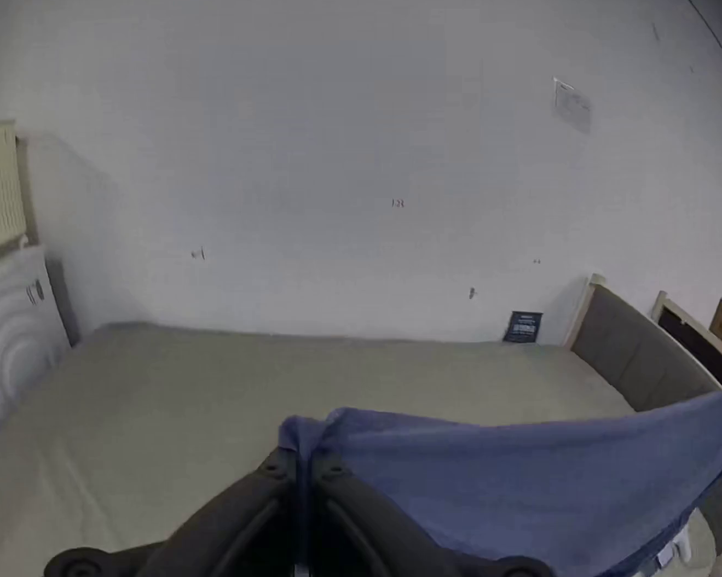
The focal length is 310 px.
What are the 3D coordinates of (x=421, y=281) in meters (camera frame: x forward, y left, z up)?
(1.093, -0.215, 0.025)

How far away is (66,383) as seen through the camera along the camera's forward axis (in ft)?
1.905

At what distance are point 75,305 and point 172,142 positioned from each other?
2.615ft

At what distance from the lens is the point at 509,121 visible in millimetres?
910

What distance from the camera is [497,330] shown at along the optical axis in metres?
1.227

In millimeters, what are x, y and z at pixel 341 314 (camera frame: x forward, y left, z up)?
(1092, 69, -90)

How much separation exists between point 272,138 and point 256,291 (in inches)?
19.85

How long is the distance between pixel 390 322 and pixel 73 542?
1123mm

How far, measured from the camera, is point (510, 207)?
1.033m

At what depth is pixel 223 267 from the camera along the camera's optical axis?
961mm

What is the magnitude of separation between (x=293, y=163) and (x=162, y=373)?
2.409 ft

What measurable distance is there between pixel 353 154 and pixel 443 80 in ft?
1.276

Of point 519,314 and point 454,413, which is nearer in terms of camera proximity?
point 454,413

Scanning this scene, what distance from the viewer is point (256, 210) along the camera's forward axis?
0.911m

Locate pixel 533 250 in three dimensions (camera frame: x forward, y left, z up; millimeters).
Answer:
(1113, -678, 161)

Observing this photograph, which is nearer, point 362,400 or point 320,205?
point 362,400

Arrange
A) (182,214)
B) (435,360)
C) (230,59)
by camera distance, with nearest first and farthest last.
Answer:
(230,59) → (182,214) → (435,360)

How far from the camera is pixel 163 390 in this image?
0.676 meters

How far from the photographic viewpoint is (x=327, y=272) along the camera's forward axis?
1024mm

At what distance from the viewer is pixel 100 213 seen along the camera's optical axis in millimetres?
802

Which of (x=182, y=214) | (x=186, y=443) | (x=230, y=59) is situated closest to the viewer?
(x=186, y=443)

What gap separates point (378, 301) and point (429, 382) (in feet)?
1.105

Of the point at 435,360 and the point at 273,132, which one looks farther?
the point at 435,360
